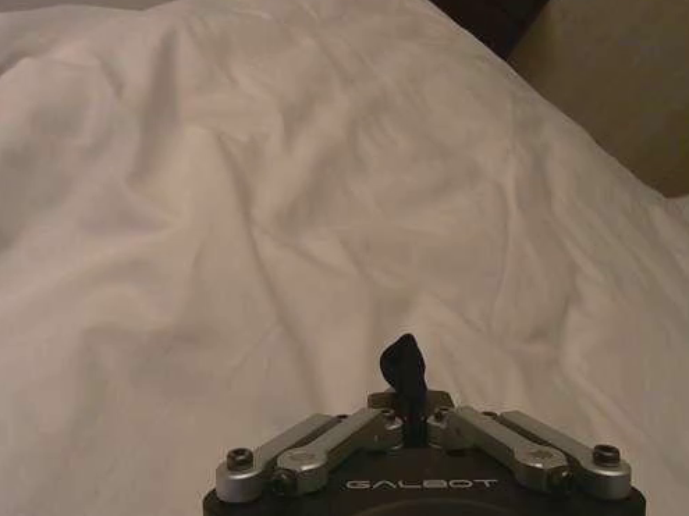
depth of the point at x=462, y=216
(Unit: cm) 48.3 cm or so.
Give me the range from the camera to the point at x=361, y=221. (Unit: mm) Depth: 383 mm.
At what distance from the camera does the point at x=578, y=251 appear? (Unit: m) Depth: 0.607 m.
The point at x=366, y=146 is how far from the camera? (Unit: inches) The camera is 19.2 in from the point at x=366, y=146.
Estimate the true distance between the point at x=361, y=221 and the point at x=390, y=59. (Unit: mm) Around 473 mm.
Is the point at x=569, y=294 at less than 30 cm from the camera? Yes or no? No.
